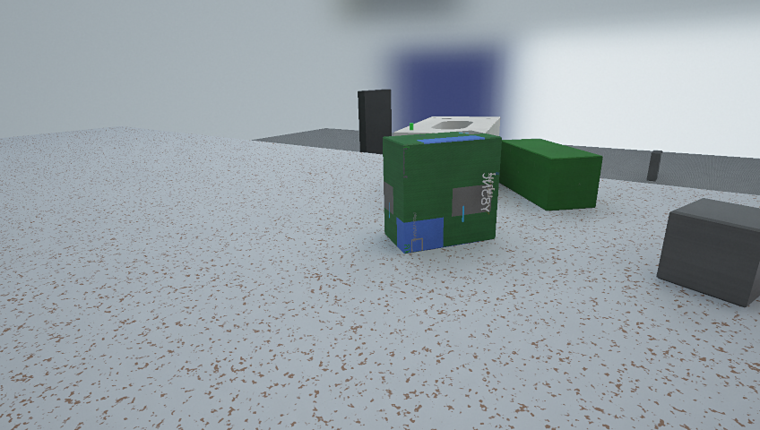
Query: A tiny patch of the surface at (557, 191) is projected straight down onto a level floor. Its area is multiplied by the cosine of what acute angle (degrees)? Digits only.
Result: 90
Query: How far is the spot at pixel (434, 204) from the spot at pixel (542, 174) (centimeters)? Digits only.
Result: 15
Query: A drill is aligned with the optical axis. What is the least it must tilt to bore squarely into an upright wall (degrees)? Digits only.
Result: 18
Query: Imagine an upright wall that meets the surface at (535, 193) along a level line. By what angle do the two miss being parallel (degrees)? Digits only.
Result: 0
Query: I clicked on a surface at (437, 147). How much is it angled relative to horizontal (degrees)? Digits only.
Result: 88
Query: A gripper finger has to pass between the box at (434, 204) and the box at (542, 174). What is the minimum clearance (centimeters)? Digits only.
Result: 8
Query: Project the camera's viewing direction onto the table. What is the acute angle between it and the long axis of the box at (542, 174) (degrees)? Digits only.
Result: 7
